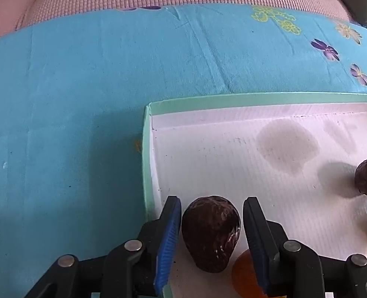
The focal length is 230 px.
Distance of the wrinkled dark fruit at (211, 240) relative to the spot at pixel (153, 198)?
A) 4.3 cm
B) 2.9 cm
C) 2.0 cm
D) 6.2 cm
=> A) 4.3 cm
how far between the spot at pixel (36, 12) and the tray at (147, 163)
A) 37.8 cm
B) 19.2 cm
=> A) 37.8 cm
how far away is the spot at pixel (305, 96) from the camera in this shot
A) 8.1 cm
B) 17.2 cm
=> B) 17.2 cm
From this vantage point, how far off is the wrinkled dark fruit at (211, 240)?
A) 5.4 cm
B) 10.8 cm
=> B) 10.8 cm
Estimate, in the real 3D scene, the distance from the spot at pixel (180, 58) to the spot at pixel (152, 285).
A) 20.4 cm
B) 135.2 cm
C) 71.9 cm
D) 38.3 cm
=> A) 20.4 cm
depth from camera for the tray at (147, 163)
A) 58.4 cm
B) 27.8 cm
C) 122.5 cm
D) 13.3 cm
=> D) 13.3 cm
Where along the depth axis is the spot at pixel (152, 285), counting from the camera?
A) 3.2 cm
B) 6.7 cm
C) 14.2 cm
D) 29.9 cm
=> B) 6.7 cm
